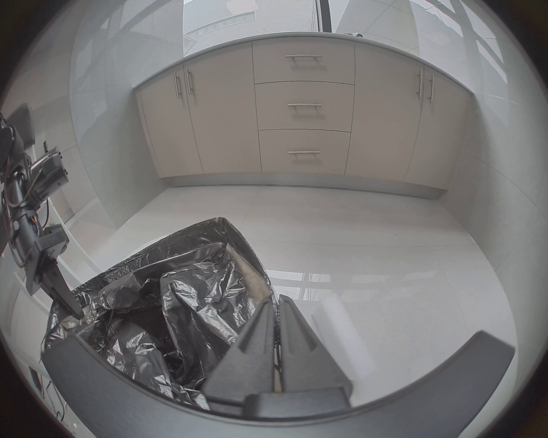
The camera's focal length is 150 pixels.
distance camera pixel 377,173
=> Approximately 679 mm
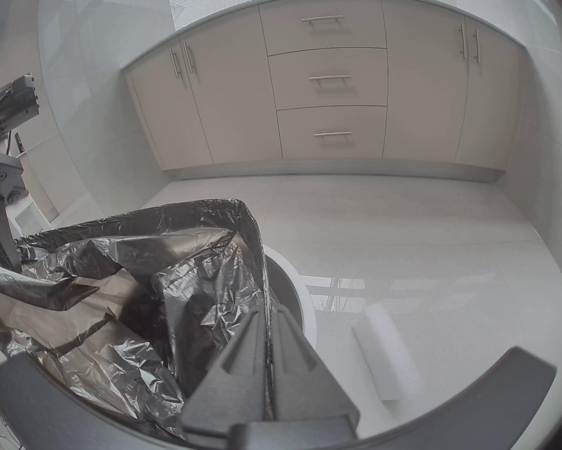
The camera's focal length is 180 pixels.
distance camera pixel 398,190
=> Approximately 702 mm
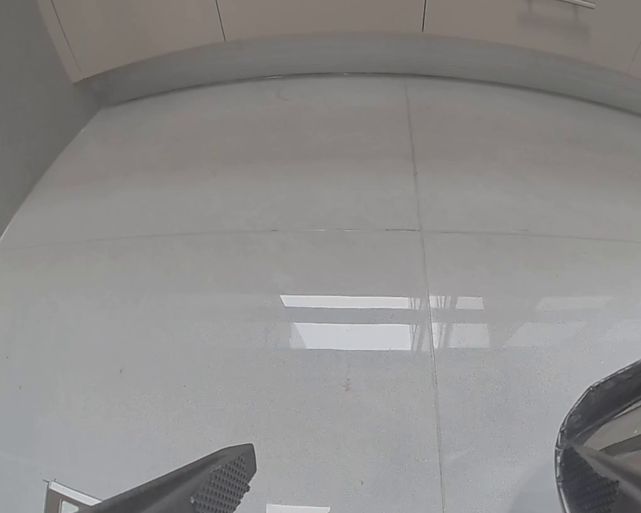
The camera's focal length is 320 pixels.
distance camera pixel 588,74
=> Approximately 510 mm
